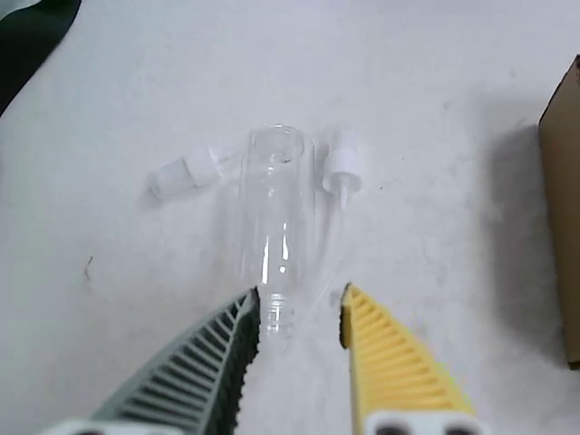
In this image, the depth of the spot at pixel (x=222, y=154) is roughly 27.7cm.
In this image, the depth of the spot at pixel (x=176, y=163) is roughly 27.1cm.
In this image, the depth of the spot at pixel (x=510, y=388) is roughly 19.3cm.
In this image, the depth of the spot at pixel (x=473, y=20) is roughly 32.2cm.
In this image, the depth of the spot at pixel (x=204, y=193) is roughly 26.2cm.
